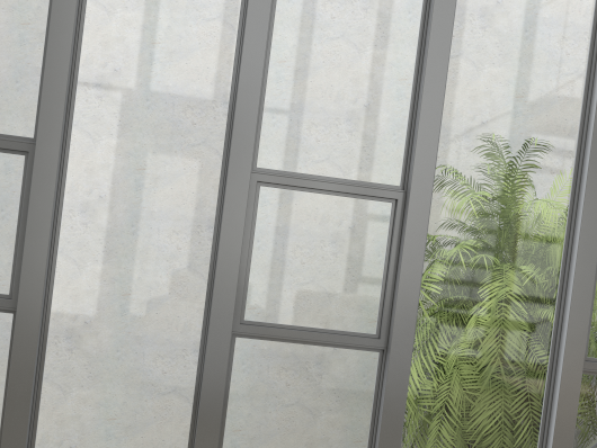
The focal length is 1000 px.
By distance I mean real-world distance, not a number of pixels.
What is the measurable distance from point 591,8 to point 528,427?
222 centimetres

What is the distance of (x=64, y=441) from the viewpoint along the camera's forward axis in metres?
4.94

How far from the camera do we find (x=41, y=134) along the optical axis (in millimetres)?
4799

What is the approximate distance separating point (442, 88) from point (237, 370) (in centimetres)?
175

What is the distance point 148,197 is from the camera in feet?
16.3

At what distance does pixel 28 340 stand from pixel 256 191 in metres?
1.31

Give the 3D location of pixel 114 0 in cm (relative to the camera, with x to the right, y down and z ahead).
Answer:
(-90, -109, 494)

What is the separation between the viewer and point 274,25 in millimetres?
5031

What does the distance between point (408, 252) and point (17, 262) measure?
6.27 feet

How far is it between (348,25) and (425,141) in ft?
2.31

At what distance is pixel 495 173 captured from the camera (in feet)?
16.9

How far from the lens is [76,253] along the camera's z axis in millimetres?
4934

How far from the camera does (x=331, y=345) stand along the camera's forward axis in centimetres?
507

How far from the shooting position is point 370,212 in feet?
16.7

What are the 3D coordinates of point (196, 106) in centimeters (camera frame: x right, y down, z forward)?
(-50, -58, 499)

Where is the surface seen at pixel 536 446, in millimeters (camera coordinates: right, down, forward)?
(1259, 1175, 5202)

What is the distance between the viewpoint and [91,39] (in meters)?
4.93

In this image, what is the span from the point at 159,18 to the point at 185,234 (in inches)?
42.1
